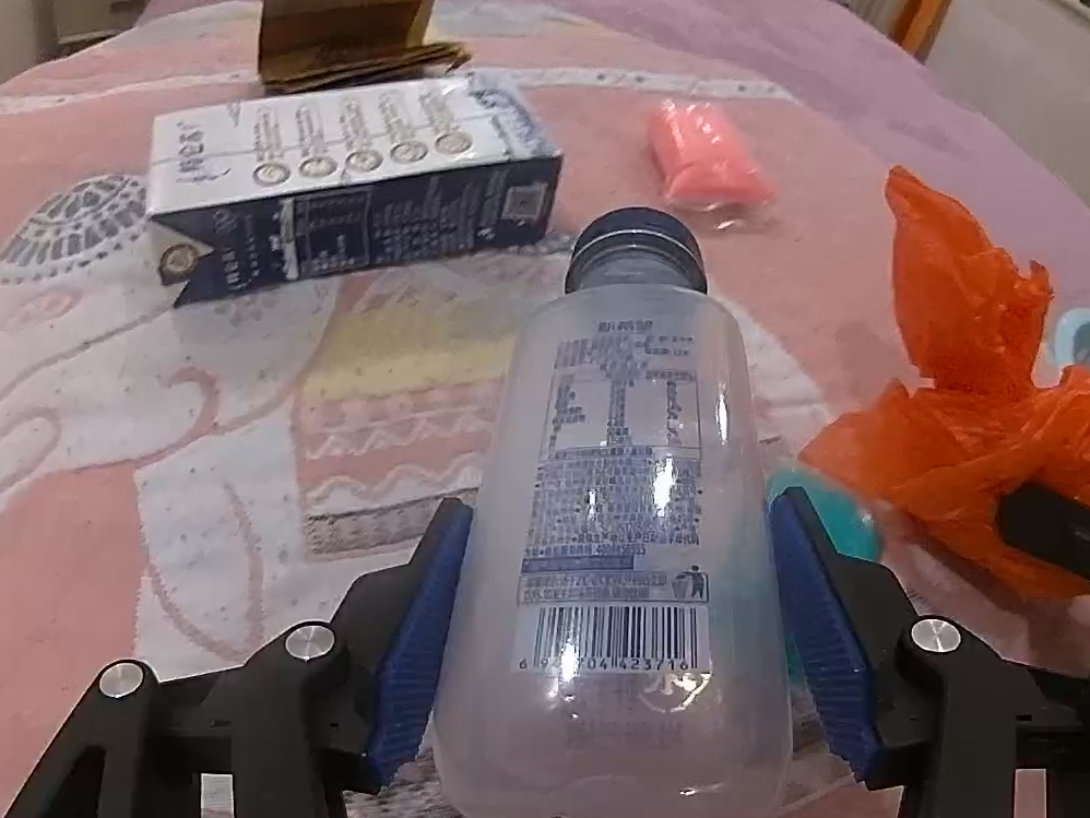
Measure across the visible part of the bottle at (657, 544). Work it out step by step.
Actual span ~ 4.9 cm
Opposite edges: (465, 552), (769, 540)
Span in pixels = sqrt((769 - 465)**2 + (552 - 540)**2) = 304 px
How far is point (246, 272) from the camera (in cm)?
17.4
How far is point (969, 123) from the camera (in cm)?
124.8
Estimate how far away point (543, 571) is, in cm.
9.4
